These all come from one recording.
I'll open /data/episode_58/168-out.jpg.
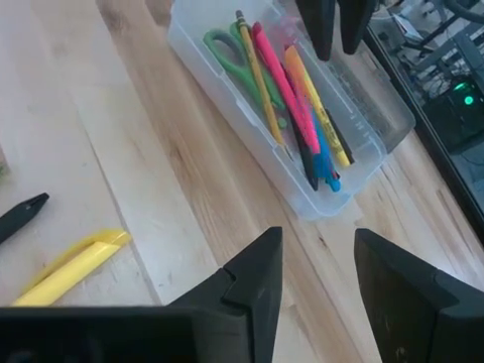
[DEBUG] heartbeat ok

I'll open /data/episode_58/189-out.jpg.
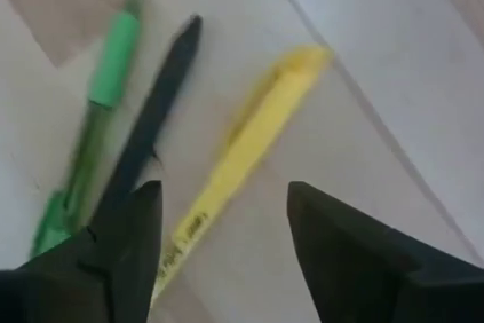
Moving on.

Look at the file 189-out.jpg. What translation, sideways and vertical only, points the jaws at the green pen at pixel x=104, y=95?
left by 1.7 in, then up by 0.8 in
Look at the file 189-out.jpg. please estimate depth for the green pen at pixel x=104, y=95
5.3 in
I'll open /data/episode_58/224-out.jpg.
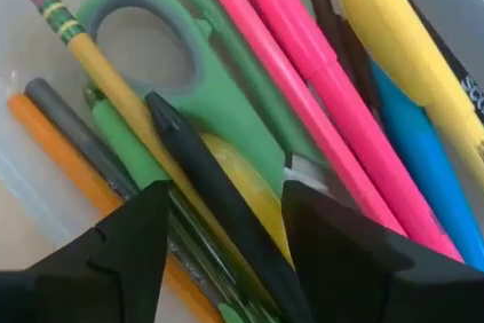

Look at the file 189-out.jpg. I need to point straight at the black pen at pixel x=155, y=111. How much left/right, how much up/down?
left by 0.9 in, then up by 0.6 in
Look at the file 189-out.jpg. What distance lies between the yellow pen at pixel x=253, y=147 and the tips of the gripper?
1.1 in
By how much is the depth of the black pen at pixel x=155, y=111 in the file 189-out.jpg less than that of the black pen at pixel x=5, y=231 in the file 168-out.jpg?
0.9 in
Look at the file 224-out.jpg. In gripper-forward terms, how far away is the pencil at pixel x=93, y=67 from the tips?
0.5 in
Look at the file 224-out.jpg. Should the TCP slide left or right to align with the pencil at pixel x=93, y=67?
left
